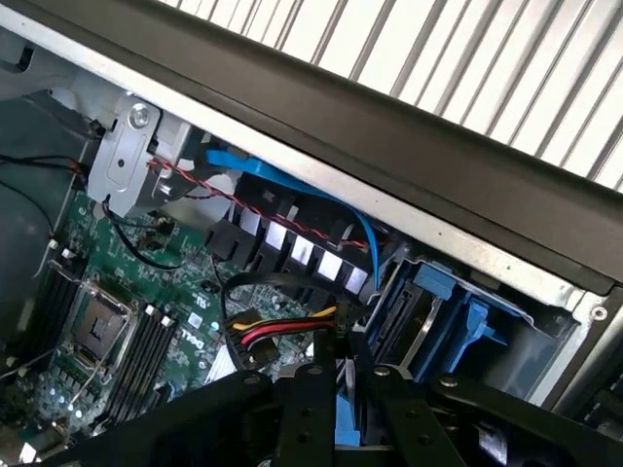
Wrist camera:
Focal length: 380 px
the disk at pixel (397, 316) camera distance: 17.6 centimetres
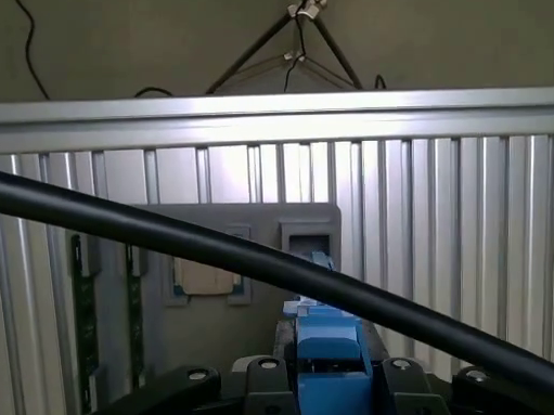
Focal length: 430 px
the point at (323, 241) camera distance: 30.4 centimetres
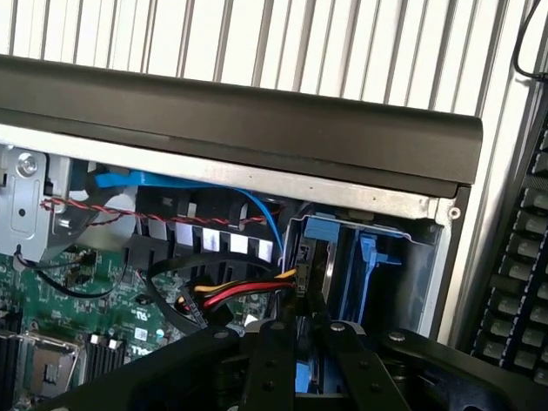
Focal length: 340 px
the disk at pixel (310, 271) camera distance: 17.7 centimetres
